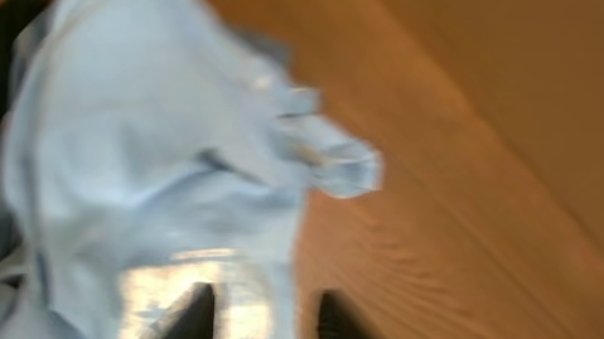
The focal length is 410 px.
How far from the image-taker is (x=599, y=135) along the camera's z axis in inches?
21.74

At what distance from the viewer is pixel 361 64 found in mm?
528

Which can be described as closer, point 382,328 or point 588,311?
point 382,328

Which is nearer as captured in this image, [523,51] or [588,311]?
[523,51]

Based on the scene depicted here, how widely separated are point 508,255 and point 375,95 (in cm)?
29.8

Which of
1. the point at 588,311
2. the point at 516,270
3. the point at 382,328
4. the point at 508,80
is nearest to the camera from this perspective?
the point at 382,328

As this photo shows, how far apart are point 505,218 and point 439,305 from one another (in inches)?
6.90

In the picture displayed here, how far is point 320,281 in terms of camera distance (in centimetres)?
45.3

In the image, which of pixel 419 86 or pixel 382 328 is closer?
pixel 382 328

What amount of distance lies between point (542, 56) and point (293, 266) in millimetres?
391

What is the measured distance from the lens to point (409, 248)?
51.7cm

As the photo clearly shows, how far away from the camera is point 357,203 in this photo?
0.49 m

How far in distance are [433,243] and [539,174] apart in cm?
24.6

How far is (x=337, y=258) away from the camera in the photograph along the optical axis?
467mm

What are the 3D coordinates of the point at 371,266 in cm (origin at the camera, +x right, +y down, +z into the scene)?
(7.9, 11.2, 48.6)

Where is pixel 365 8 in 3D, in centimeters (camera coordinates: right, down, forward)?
(8.3, -21.5, 54.7)

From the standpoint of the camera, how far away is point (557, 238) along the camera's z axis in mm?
656

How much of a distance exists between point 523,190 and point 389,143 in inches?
10.01

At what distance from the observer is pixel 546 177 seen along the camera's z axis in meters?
0.65

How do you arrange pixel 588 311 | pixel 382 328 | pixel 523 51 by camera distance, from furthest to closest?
pixel 588 311
pixel 523 51
pixel 382 328

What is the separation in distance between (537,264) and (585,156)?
0.17 m

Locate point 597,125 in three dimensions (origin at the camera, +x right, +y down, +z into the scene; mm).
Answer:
(372, -56, 544)

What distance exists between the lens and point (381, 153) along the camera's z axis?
52.0 centimetres
